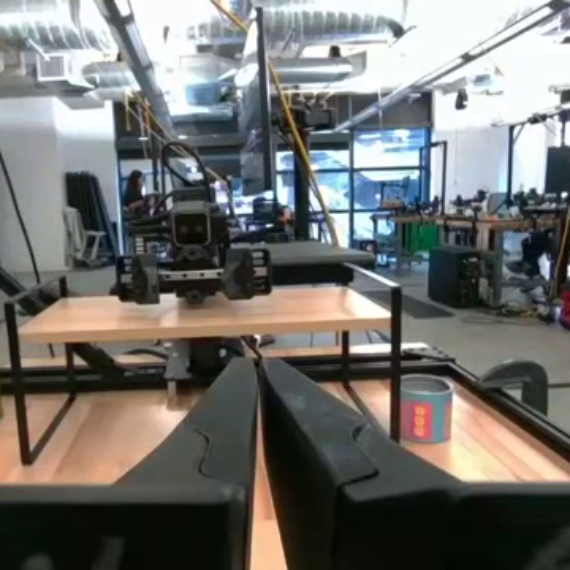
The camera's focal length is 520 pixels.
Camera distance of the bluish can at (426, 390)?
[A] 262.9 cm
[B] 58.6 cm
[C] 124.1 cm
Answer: B
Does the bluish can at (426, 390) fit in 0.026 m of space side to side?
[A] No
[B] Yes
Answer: A
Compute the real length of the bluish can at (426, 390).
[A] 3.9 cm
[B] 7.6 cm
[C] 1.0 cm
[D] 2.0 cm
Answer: B
